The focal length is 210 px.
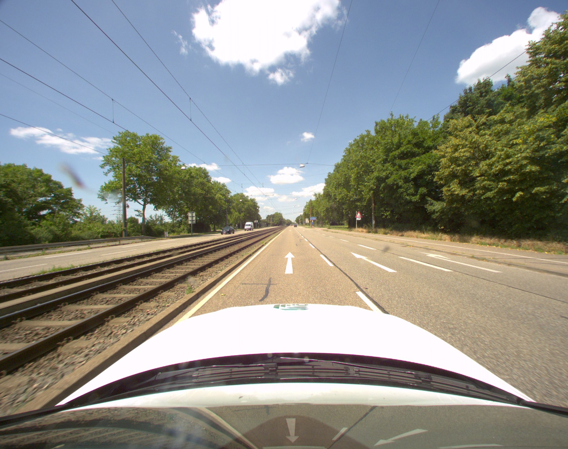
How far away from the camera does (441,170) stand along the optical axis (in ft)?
48.7

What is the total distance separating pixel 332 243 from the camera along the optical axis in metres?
16.6

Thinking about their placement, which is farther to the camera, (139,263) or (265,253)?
(265,253)

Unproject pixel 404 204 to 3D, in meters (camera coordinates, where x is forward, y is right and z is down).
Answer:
(20.97, 11.54, -1.84)

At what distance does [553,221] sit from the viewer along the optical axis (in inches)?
396

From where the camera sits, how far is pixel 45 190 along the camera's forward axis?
46.3 metres

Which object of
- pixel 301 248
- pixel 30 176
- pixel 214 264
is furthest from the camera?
pixel 30 176

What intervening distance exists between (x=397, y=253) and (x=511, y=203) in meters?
6.70

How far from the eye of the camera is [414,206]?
2233 centimetres

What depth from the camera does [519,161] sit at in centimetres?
957

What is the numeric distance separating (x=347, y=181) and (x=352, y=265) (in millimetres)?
33379

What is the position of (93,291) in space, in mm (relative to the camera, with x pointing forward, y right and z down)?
(4891, -4473, 1537)

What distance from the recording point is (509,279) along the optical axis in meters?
5.61

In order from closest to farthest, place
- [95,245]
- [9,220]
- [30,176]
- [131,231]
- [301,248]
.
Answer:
[301,248] < [9,220] < [95,245] < [131,231] < [30,176]

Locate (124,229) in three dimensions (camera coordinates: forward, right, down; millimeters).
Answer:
(30054, -23170, 884)

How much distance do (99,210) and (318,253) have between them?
133 feet

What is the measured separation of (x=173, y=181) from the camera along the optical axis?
37.6m

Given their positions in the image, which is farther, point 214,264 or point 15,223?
point 15,223

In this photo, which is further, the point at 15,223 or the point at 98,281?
the point at 15,223

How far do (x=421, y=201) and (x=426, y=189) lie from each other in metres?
1.43

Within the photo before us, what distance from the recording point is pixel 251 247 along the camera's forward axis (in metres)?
14.9

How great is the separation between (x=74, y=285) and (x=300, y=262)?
672 centimetres

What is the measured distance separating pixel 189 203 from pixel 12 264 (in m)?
38.8
